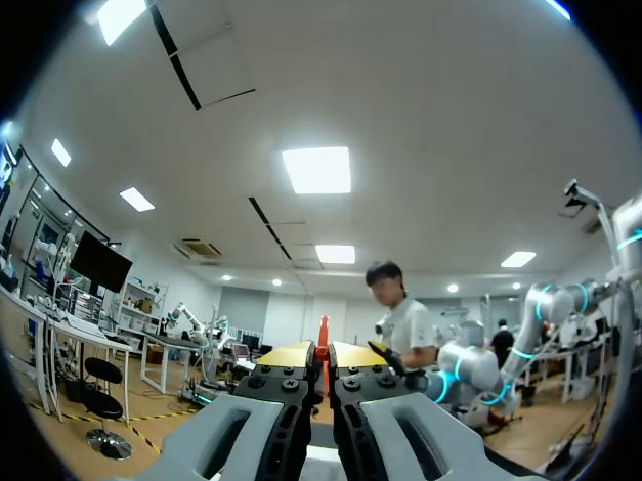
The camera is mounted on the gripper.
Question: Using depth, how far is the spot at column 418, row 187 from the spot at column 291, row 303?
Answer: 4.46 m

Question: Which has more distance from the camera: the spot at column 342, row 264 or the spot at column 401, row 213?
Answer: The spot at column 342, row 264

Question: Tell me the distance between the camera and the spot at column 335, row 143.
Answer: 1.73 m

